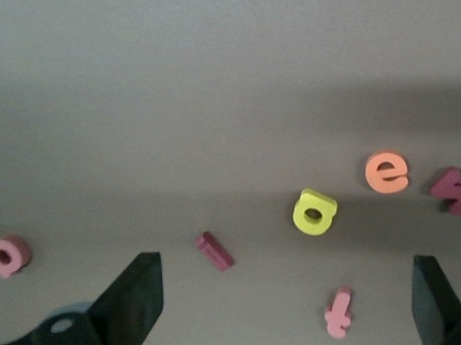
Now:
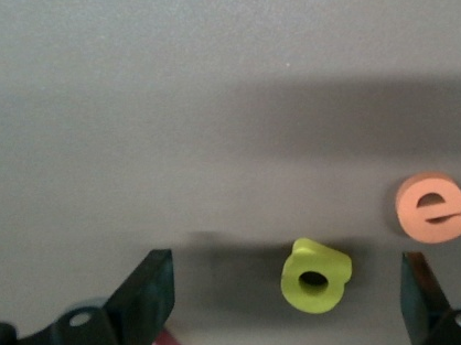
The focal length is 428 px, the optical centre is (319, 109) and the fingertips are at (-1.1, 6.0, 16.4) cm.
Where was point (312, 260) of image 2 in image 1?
[313, 202]
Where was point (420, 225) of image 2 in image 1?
[379, 181]
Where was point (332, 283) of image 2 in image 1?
[324, 216]
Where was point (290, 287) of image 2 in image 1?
[298, 218]
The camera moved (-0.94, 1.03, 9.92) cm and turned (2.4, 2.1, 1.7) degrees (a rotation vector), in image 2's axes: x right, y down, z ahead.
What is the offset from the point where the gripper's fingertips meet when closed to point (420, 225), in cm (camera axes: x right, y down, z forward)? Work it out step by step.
Same point in image 1: (379, 181)
Lens distortion: small
Without the rotation = (379, 181) rotated by (-2.4, -2.1, -1.7) degrees = (366, 198)
Parallax in x = 366 - 420 = -54 px
Pixels from centre = 366 - 319 = 47 px
Depth = (focal length × move right - pixels from centre × move ahead) / parallax = (428 × (-0.94) - 47 × 9.92) / (-54) = (-402.32 - 466.24) / (-54) = -868.56 / (-54) = 16.1 cm
Right of the camera = (x - centre x) × depth / focal length = (420 - 319) × 16.1 / 428 = 3.8 cm
Down from the camera = (y - centre y) × depth / focal length = (225 - 109) × 16.1 / 428 = 4.4 cm
Offset = (right, down, depth) - fingertips = (3.8, 4.4, 16.1) - (-1.1, 6.0, 16.4) = (4.9, -1.6, -0.3) cm
Between the fingers? maybe
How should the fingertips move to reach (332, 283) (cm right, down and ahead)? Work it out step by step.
Same point in image 1: (324, 216)
Lens distortion: small
Without the rotation = (324, 216) rotated by (-2.4, -2.1, -1.7) degrees = (312, 235)
Parallax in y = 235 - 283 = -48 px
Pixels from centre = 235 - 109 = 126 px
Depth = (focal length × move down - pixels from centre × move ahead) / parallax = (428 × 1.03 - 126 × 9.92) / (-48) = (440.84 - 1249.92) / (-48) = -809.08 / (-48) = 16.9 cm
Right of the camera = (x - centre x) × depth / focal length = (332 - 319) × 16.9 / 428 = 0.5 cm
Down from the camera = (y - centre y) × depth / focal length = (283 - 109) × 16.9 / 428 = 6.9 cm
Offset = (right, down, depth) - fingertips = (0.5, 6.9, 16.9) - (-1.1, 6.0, 16.4) = (1.6, 0.9, 0.5) cm
Between the fingers? maybe
